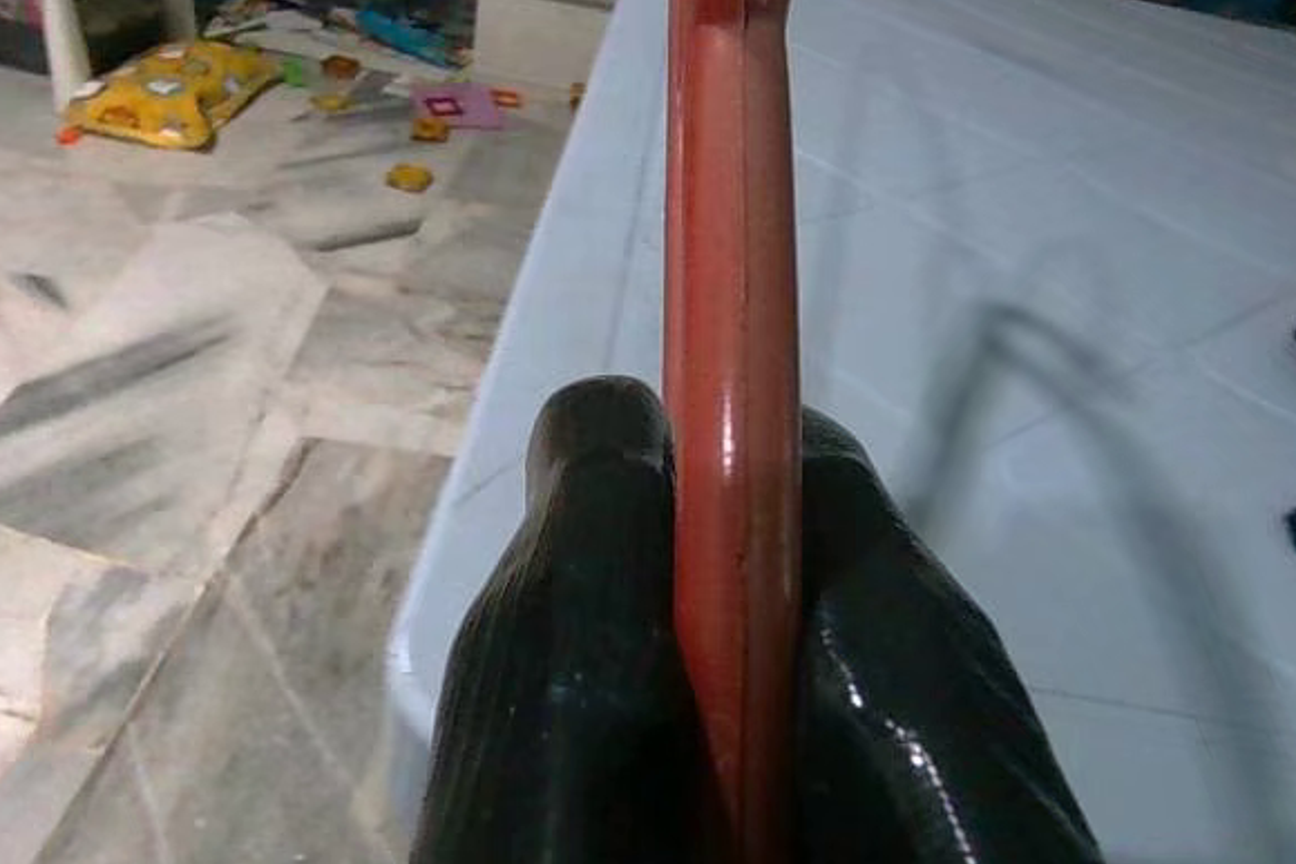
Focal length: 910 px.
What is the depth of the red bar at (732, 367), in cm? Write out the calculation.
Real size ≈ 1.1 cm
Opposite edges: (662, 367), (798, 368)
Size in pixels = √((798 - 662)² + (368 - 367)²) = 136 px
Distance = focal length · real size / size in pixels = 910 · 1.1 / 136 = 7.4 cm
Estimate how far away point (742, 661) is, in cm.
6.0
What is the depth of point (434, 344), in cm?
131.3
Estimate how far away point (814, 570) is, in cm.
6.5
